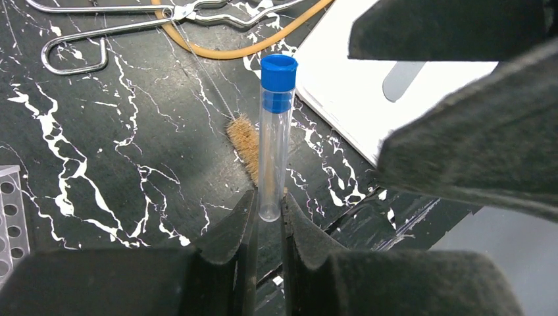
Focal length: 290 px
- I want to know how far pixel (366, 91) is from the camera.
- Somewhere near 12.1 inches.
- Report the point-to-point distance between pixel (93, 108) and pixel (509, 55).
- Roughly 11.1 inches.
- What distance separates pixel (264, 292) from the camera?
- Approximately 12.9 inches.
